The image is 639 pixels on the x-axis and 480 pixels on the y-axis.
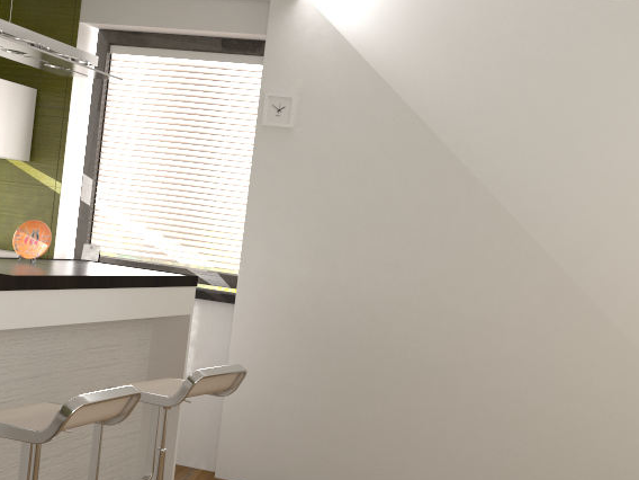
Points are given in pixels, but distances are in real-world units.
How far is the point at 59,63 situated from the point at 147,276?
999 mm

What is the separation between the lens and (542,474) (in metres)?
4.95

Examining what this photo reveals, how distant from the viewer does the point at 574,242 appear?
4.94 metres

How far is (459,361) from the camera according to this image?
5.11m

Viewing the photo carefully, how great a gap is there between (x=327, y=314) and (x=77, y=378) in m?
1.43

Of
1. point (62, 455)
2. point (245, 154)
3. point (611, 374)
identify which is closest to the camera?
point (62, 455)

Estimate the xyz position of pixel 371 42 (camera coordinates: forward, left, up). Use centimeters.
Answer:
(533, -28, 104)

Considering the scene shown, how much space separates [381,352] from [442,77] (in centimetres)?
147

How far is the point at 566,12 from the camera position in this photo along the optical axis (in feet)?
16.4

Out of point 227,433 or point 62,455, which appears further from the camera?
point 227,433

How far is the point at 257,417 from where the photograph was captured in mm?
5481

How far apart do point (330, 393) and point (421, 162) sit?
1.32m

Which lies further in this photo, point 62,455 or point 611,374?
point 611,374

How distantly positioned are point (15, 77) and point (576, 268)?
354 centimetres

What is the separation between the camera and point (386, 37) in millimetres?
5305

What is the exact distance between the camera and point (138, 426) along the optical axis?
16.7ft

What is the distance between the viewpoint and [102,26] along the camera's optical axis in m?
6.10

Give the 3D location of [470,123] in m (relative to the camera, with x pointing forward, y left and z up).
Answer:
(5.14, -0.78, 0.60)

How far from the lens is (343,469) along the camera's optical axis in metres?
5.30

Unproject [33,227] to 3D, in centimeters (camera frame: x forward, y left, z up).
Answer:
(461, 129, 6)

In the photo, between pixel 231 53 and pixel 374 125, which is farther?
pixel 231 53

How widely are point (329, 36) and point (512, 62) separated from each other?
3.30 ft

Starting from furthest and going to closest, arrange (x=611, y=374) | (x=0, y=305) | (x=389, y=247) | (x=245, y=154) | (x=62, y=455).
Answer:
(x=245, y=154), (x=389, y=247), (x=611, y=374), (x=62, y=455), (x=0, y=305)
